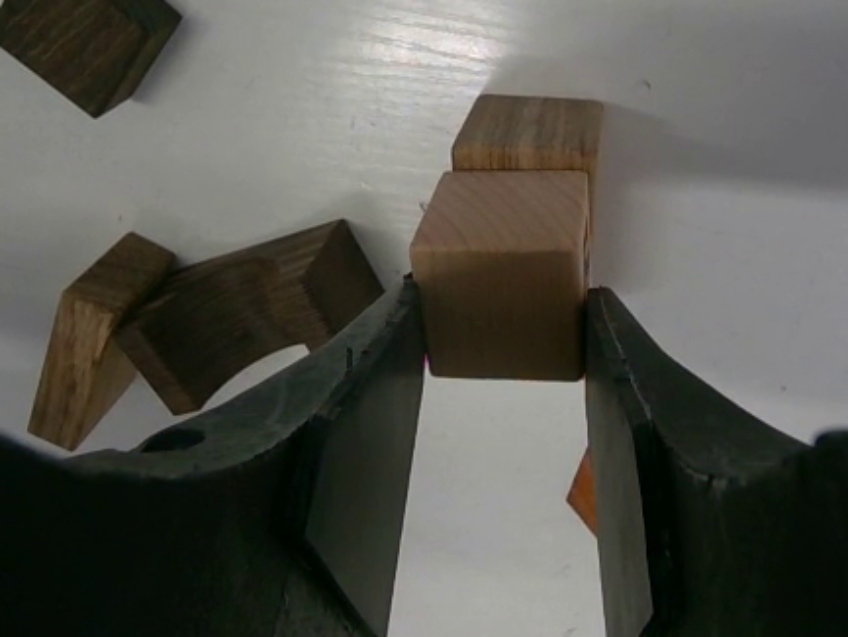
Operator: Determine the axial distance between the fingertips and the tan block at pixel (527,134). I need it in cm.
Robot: Approximately 3.3 centimeters
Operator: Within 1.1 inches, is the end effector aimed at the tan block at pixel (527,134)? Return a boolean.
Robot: True
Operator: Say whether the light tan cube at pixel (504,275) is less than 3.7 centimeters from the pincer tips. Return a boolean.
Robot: True
